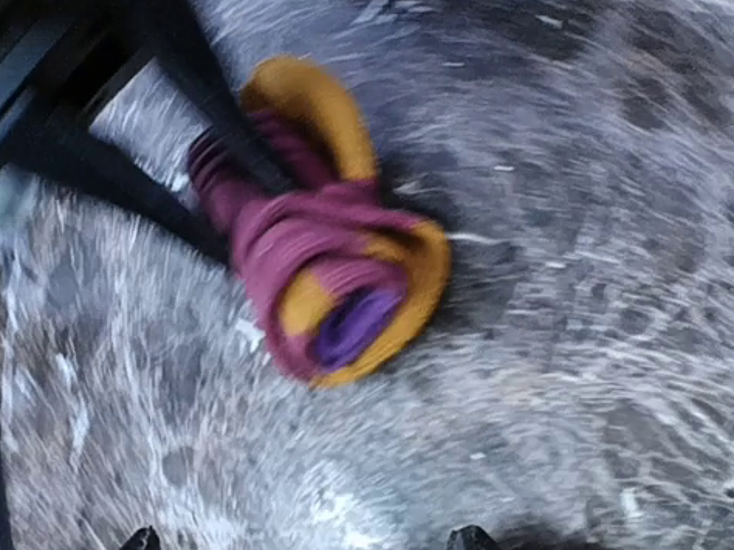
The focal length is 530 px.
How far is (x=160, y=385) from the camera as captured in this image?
0.603 feet

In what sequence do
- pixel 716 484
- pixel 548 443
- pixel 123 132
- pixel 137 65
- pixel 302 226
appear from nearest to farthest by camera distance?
pixel 716 484 → pixel 548 443 → pixel 302 226 → pixel 137 65 → pixel 123 132

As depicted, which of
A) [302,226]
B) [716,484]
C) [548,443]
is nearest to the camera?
[716,484]

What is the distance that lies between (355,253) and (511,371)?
43mm

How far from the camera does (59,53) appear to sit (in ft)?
0.337

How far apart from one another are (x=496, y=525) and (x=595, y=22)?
0.138m

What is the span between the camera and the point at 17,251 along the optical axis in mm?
394

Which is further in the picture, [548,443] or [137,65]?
[137,65]

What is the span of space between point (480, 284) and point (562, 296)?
0.070ft

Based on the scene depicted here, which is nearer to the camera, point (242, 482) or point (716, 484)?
point (716, 484)

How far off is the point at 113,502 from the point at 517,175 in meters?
0.179

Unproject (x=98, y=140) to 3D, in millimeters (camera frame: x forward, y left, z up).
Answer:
(113, 64, 33)

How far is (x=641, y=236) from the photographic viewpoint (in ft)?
0.350

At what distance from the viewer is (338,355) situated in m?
0.119

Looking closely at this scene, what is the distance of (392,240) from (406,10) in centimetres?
11.8

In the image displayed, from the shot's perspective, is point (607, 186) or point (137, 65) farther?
point (137, 65)

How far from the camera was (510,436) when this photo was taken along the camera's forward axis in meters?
0.106

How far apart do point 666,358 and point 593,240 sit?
0.032 meters

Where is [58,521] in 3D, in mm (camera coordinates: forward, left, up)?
(189, 135, -110)

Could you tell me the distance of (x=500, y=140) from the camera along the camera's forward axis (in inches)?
5.55

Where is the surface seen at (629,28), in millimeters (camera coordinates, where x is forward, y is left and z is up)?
(129, -76, 70)

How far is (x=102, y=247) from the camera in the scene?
0.885 feet

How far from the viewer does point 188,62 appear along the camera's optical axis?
114 millimetres
